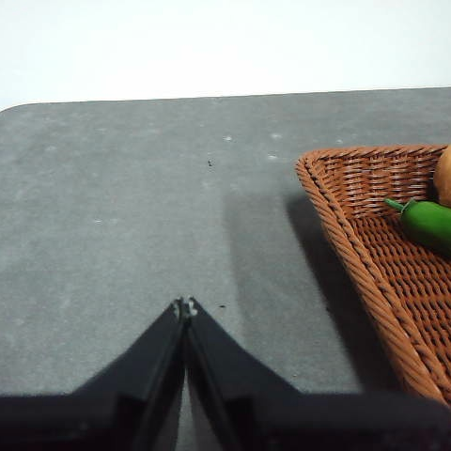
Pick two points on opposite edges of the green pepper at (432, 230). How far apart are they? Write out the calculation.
Real size ≈ 3.3 cm
Edges: (425, 246), (445, 207)
Size in pixels = √((445 − 425)² + (246 − 207)²) = 44 px
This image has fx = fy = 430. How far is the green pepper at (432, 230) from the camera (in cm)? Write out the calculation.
Depth = focal length × real size / size in pixels = 430 × 3.3 / 44 = 32.2 cm
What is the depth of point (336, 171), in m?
0.373
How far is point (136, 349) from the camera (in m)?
0.097
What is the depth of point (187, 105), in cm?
70.5
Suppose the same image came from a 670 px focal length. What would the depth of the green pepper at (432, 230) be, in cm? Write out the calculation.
Depth = focal length × real size / size in pixels = 670 × 3.3 / 44 = 50.2 cm
